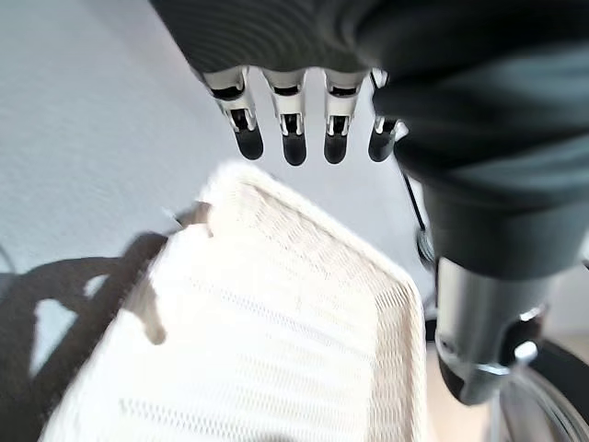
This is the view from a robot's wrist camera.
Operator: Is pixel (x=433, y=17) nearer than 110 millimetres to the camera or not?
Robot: Yes
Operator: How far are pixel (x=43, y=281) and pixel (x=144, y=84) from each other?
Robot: 285 millimetres
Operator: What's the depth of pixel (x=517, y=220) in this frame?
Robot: 61 millimetres
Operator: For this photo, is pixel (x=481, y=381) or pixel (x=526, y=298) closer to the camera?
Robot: Pixel (x=526, y=298)
